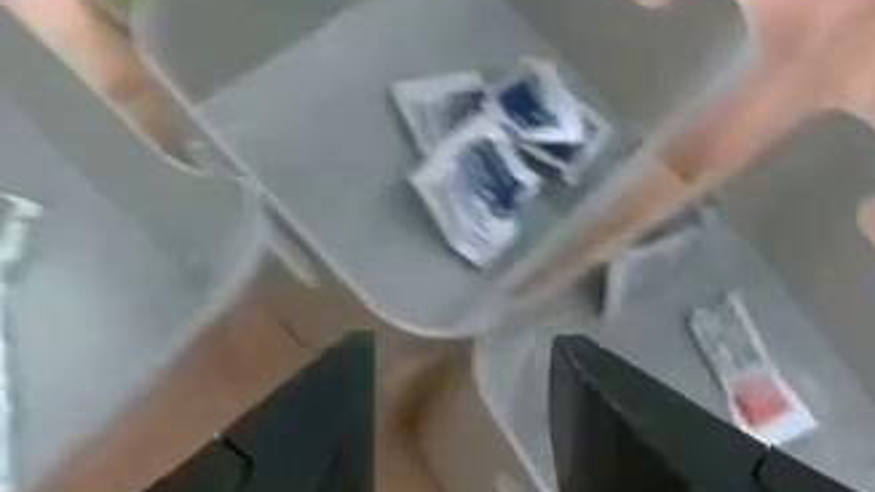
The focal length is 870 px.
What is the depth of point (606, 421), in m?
0.09
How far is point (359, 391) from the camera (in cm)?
8.9
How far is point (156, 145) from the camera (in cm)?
26.0
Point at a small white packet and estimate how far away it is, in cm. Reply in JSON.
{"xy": [477, 185], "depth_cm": 33.7}
